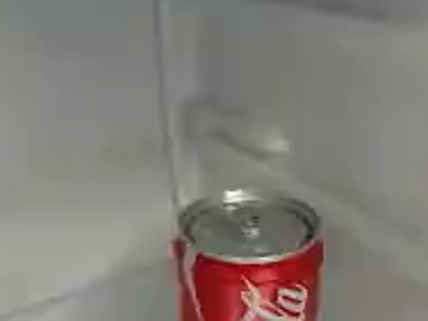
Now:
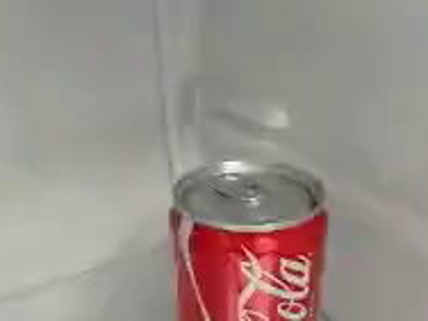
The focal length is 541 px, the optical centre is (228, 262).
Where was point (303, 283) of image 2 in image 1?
[300, 310]
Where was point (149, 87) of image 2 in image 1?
[152, 110]
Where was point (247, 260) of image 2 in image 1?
[247, 289]
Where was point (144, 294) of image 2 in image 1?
[147, 308]
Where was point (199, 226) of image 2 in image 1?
[202, 257]
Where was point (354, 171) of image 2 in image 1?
[349, 197]
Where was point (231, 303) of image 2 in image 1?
out of view
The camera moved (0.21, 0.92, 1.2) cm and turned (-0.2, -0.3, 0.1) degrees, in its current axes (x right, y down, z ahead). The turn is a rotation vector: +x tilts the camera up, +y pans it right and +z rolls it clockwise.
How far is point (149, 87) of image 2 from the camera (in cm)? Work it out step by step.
In image 1: (152, 110)
Lens distortion: small
Without the rotation = (152, 110) rotated by (0.2, 0.3, -0.1) degrees = (155, 108)
Parallax in y = 108 - 87 = 21 px
Pixels from centre = 108 - 262 = -154 px
Depth = (focal length * move down - pixels from centre * move ahead) / parallax = (541 * 0.92 - (-154) * 1.2) / 21 = (497.72 - (-184.8)) / 21 = 682.52 / 21 = 32.5 cm
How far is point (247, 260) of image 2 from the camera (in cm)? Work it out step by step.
In image 1: (247, 289)
Lens distortion: small
Without the rotation = (247, 289) rotated by (0.2, 0.3, -0.1) degrees = (250, 287)
Parallax in y = 287 - 260 = 27 px
Pixels from centre = 287 - 262 = 25 px
Depth = (focal length * move down - pixels from centre * move ahead) / parallax = (541 * 0.92 - 25 * 1.2) / 27 = (497.72 - 30) / 27 = 467.72 / 27 = 17.3 cm
